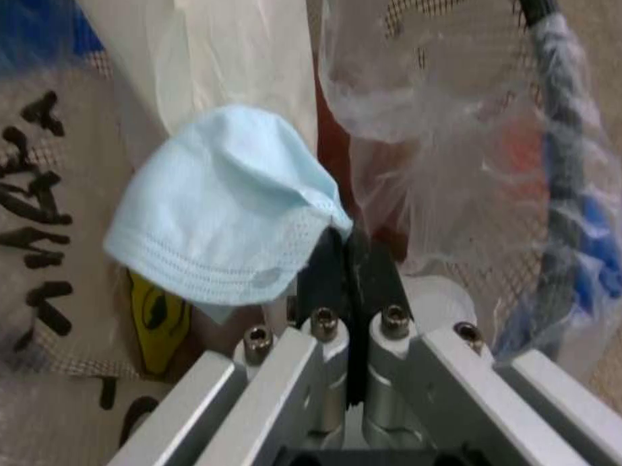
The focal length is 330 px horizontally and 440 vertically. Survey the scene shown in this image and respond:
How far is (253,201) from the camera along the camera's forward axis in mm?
114

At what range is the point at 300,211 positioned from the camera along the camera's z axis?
115mm

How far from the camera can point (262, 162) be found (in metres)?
0.11

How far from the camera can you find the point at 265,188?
0.11m

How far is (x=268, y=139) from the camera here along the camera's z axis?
11.7 centimetres

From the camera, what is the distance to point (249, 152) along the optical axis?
0.371 feet

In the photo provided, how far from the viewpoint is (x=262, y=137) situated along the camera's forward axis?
0.12 m

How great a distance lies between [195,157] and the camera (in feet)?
0.37
